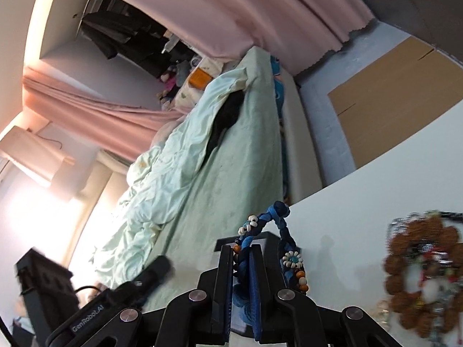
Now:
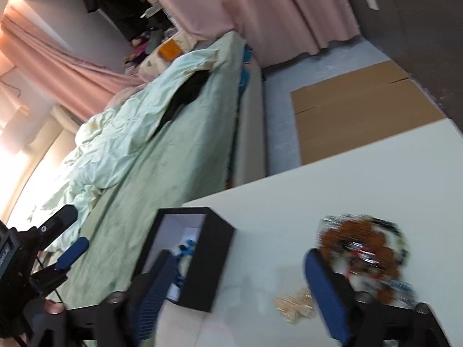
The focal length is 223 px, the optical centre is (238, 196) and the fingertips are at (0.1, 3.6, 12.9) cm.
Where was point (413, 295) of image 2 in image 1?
out of view
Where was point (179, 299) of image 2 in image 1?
[246, 331]
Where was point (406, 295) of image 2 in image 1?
out of view
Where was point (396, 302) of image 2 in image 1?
out of view
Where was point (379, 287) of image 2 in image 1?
[455, 290]
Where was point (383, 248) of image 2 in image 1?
[456, 245]
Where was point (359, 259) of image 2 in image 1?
[433, 261]
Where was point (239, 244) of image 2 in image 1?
[306, 265]
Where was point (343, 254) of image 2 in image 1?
[415, 259]
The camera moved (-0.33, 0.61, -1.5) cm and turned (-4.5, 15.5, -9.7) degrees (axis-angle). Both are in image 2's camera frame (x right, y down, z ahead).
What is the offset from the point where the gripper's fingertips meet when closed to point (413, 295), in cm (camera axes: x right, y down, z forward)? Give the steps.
In image 1: out of view, so can't triangulate
Estimated depth ~ 13.1 cm
Right of the camera ~ 15.0 cm
Down from the camera ~ 8.5 cm
From the fingertips = (right, down, depth) - fingertips = (15.0, 8.5, 13.1) - (0.1, 3.6, 12.9) = (14.9, 4.9, 0.2) cm
Would the fingertips close on that exact spot? no
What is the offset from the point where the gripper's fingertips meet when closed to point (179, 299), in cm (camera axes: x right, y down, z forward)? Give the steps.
In image 1: (246, 331)
Lens distortion: too large to triangulate
Estimated depth ~ 20.1 cm
Right of the camera ~ -5.9 cm
Down from the camera ~ 10.4 cm
From the fingertips = (right, down, depth) - fingertips = (-5.9, 10.4, 20.1) - (0.1, 3.6, 12.9) = (-6.0, 6.8, 7.2) cm
Would the fingertips close on that exact spot? no
